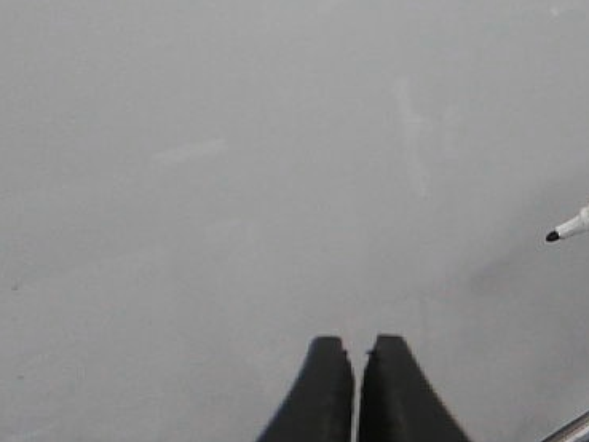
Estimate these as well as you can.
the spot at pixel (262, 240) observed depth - 35.3 centimetres
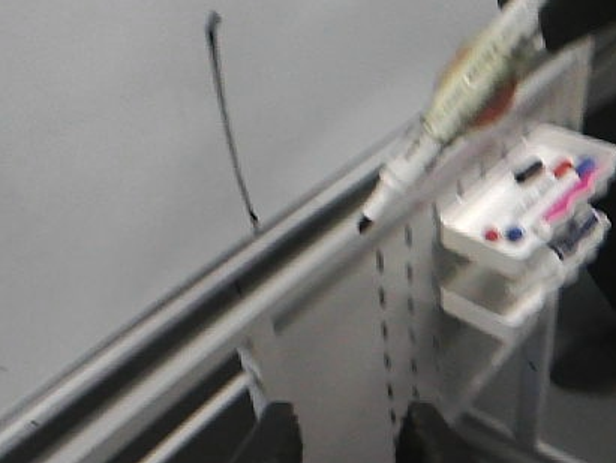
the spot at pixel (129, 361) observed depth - 40.8 centimetres
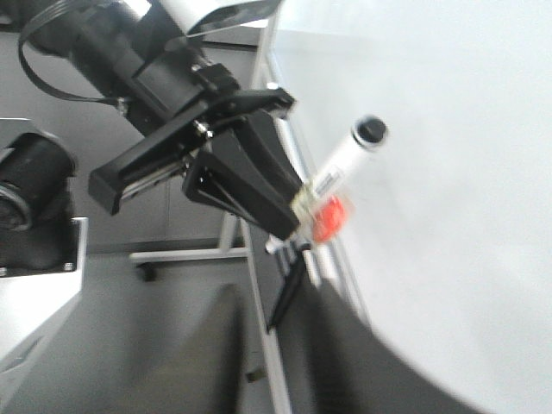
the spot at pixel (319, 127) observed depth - 57.7 centimetres
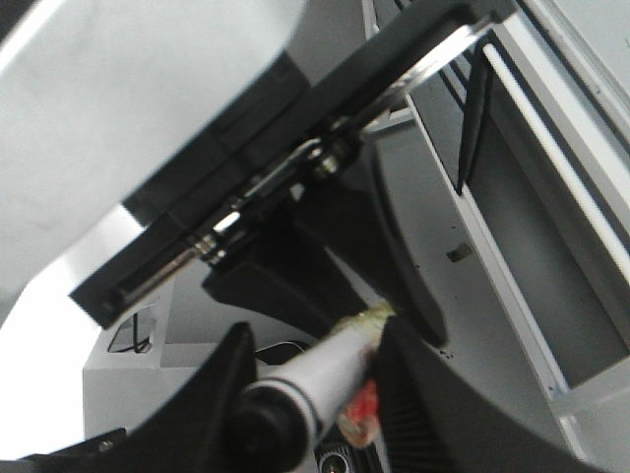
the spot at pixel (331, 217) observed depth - 13.6 centimetres
